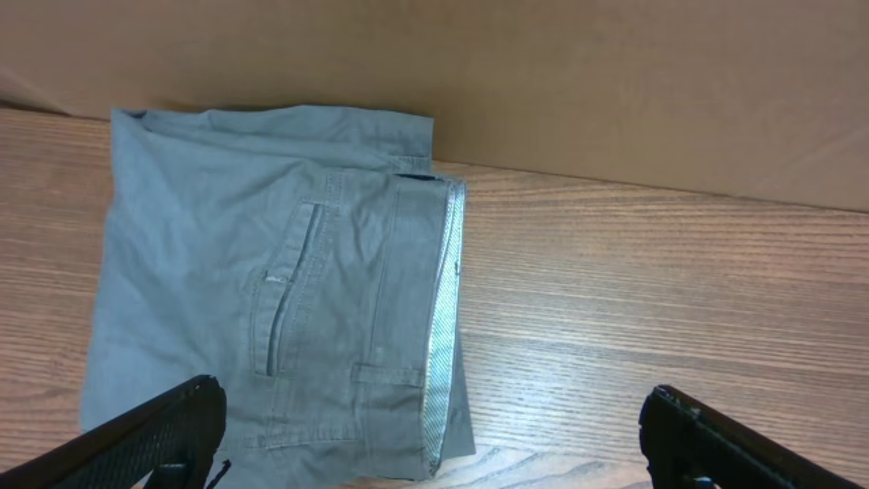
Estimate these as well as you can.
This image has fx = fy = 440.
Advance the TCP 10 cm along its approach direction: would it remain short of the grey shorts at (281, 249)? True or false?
true

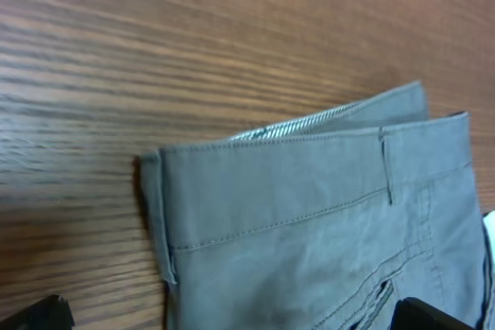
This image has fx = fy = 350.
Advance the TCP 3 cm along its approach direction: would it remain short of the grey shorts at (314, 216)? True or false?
true

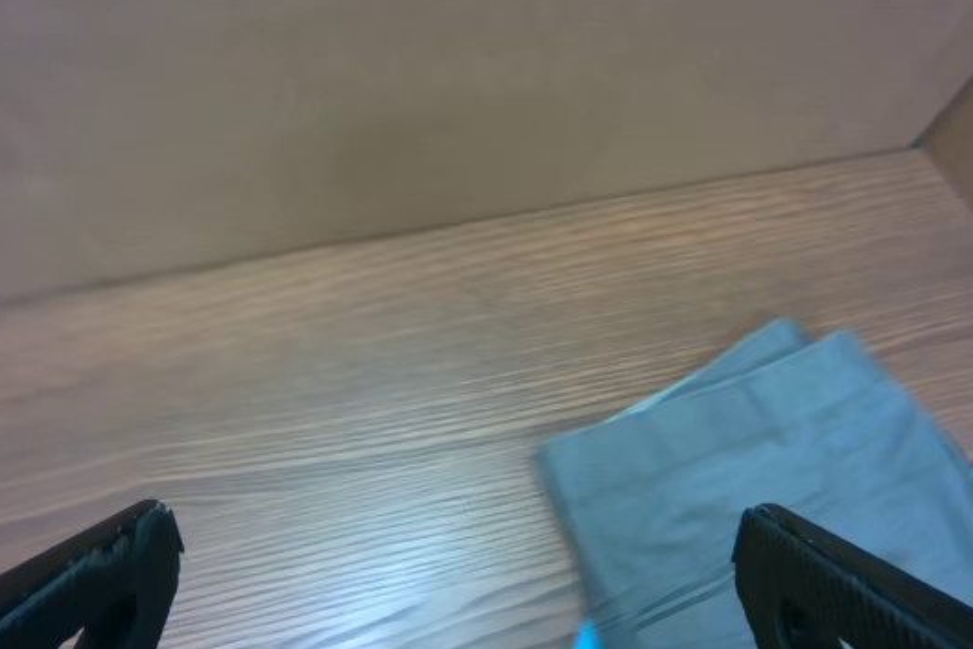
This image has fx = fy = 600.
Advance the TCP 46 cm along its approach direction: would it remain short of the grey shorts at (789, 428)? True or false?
false

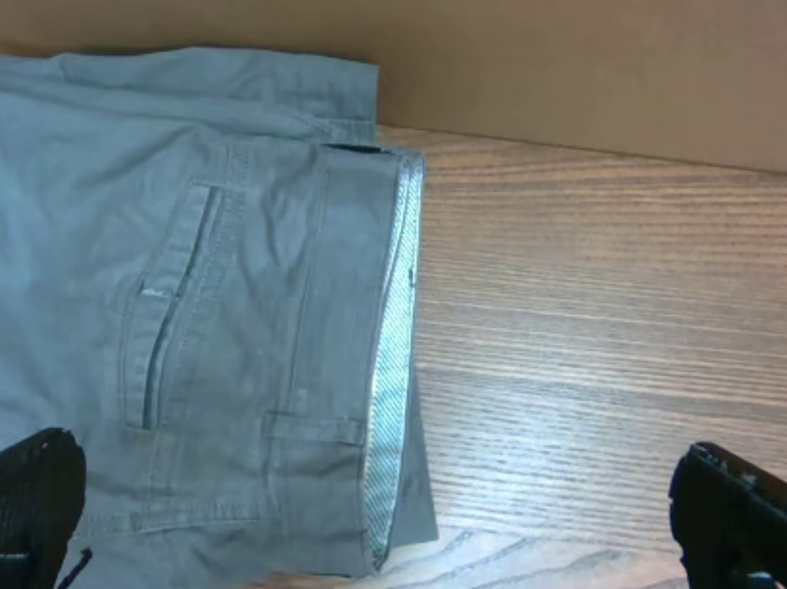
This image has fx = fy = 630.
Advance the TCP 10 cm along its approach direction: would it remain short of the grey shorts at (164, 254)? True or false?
true

